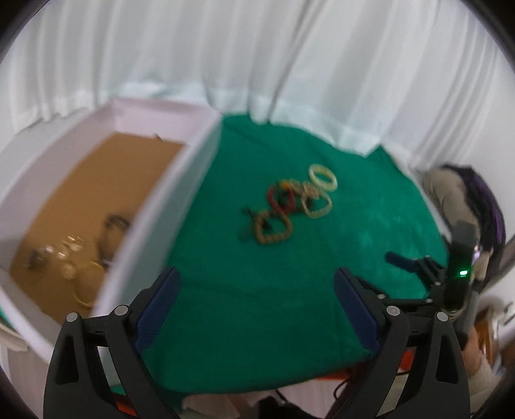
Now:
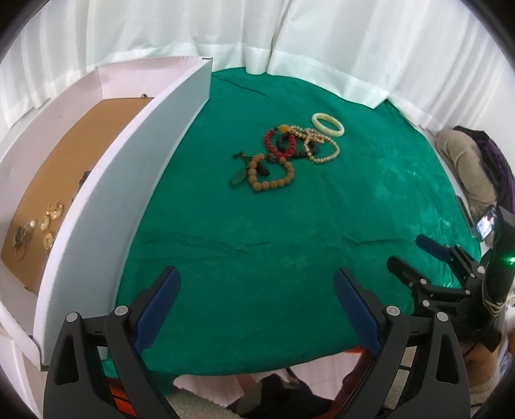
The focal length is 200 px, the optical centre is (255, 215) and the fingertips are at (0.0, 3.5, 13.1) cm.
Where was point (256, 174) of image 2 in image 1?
[261, 229]
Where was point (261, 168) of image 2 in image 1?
[265, 223]
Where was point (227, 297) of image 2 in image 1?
[237, 330]
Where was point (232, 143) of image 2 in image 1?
[240, 198]
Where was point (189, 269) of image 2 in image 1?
[205, 307]
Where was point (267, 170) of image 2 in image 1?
[270, 225]
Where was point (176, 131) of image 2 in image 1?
[193, 185]
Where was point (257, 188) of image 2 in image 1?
[262, 242]
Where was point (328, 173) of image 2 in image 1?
[320, 225]
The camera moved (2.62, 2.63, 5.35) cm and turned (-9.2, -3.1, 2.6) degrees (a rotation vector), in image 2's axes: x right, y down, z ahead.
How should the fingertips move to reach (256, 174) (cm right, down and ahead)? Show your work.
Match in image 1: (261, 229)
Lens distortion: small
With the camera's turn undone = (261, 229) rotated by (9.2, 3.1, -2.6) degrees = (272, 196)
Shift in y = 196 - 174 = 22 px
Pixels from centre = 196 - 215 = -19 px
Depth = (focal length * move down - pixels from centre * move ahead) / shift = (200 * 2.63 - (-19) * 5.35) / 22 = (526 - (-101.65)) / 22 = 627.65 / 22 = 28.5 cm
Right of the camera = (x - centre x) * depth / focal length = (256 - 255) * 28.5 / 200 = 0.1 cm
Down from the camera = (y - centre y) * depth / focal length = (174 - 215) * 28.5 / 200 = -5.8 cm
Offset = (right, down, depth) - fingertips = (0.1, -5.8, 28.5) - (0.0, 3.5, 13.1) = (0.1, -9.3, 15.4) cm
Between the fingers? no
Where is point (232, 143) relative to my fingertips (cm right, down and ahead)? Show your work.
Match in image 1: (240, 198)
Lens distortion: too large to triangulate
Depth: about 31.2 cm
Right of the camera: about -3.8 cm
Down from the camera: about -11.7 cm
Offset = (right, down, depth) - fingertips = (-3.8, -11.7, 31.2) - (0.0, 3.5, 13.1) = (-3.8, -15.2, 18.1) cm
Between the fingers? no
